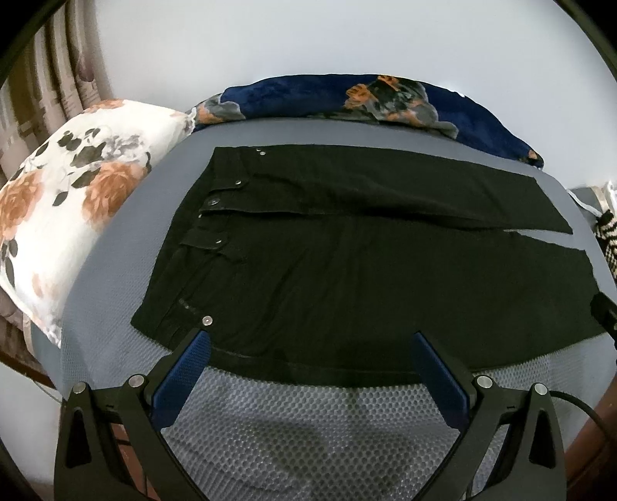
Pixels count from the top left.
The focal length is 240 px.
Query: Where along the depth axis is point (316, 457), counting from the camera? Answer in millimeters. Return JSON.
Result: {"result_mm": 121}
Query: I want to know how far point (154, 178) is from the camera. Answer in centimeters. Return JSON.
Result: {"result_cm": 34.2}
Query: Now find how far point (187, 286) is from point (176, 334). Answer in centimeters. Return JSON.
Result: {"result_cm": 4.9}
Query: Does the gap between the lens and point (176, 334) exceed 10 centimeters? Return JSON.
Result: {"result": true}
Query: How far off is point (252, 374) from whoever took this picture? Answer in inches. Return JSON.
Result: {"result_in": 6.3}
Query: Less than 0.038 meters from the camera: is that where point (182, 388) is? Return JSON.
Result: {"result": false}
